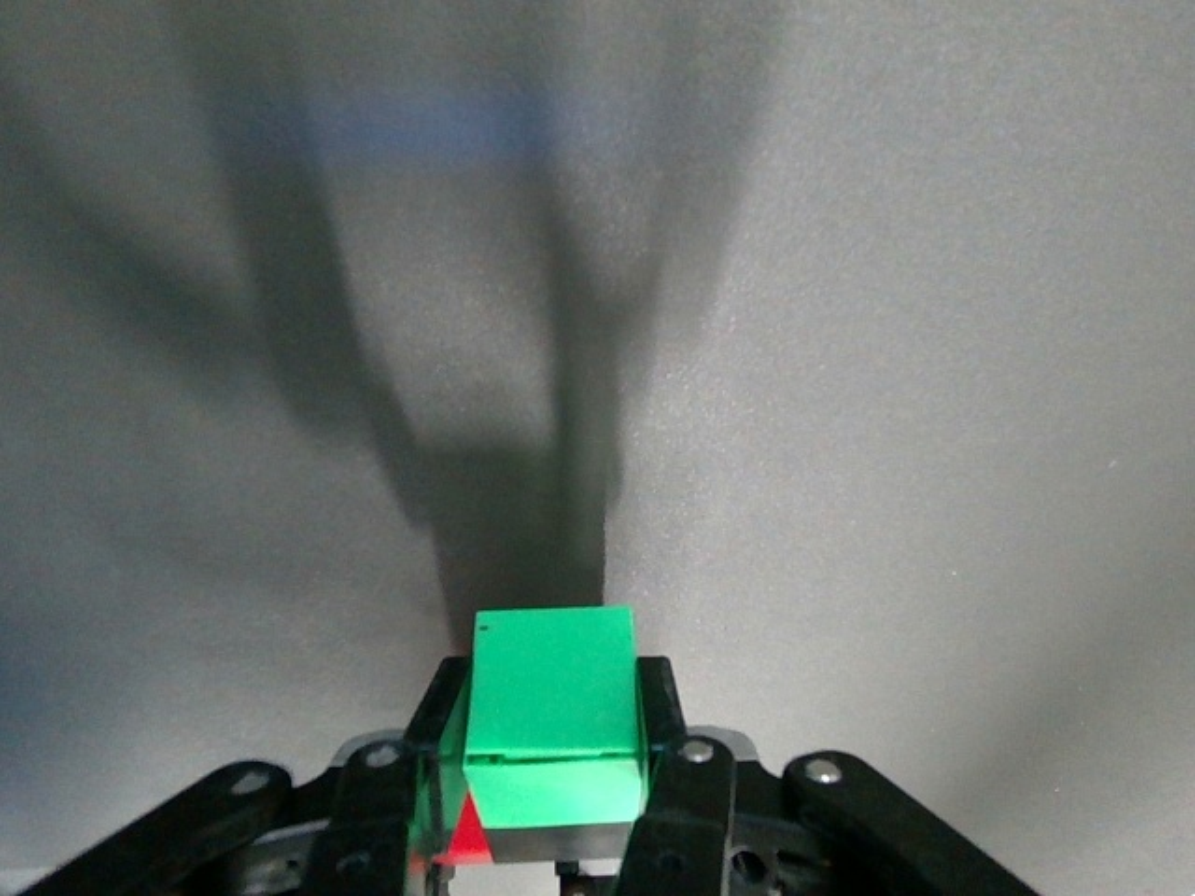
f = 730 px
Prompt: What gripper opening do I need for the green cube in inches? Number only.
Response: 1.3

